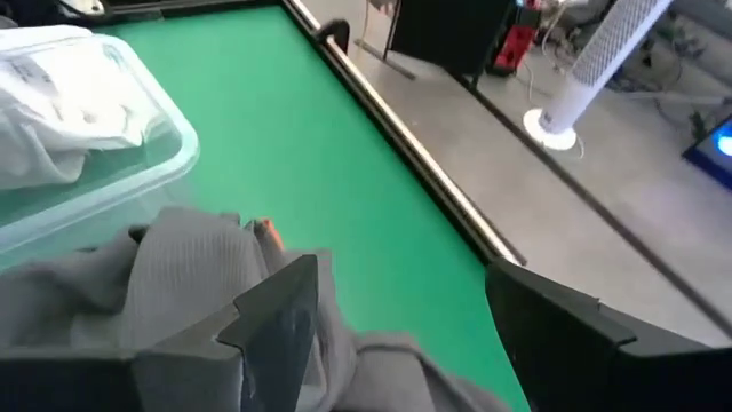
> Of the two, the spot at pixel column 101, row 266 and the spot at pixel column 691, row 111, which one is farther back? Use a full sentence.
Of the two, the spot at pixel column 101, row 266 and the spot at pixel column 691, row 111, the farther is the spot at pixel column 691, row 111.
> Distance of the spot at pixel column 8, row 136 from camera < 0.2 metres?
No
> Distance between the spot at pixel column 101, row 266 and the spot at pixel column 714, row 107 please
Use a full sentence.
distance from the spot at pixel column 101, row 266 to the spot at pixel column 714, row 107 is roughly 2.94 metres
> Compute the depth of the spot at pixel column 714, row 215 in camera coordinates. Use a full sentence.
The camera depth at the spot at pixel column 714, row 215 is 1.81 metres.
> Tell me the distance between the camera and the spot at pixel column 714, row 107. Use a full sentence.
From the lens, the spot at pixel column 714, row 107 is about 2.13 metres away.
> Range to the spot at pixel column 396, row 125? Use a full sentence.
Measured from the camera, the spot at pixel column 396, row 125 is 0.53 metres away.
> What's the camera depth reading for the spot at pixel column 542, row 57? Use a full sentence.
The spot at pixel column 542, row 57 sits 2.43 metres from the camera.
